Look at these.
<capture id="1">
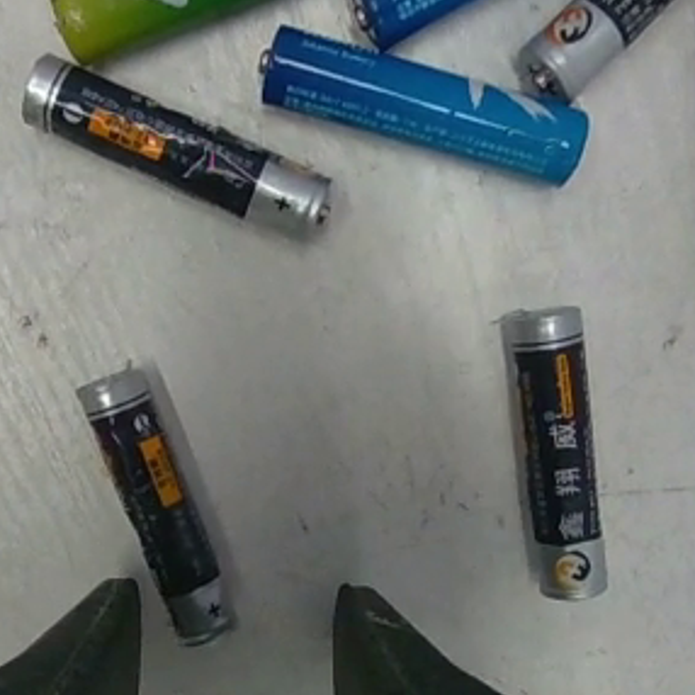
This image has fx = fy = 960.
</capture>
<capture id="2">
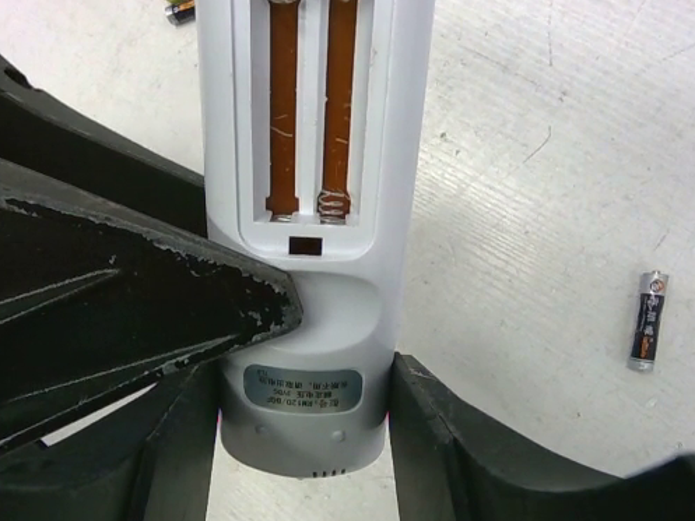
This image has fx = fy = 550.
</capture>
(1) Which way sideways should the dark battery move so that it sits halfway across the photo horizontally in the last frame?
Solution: left
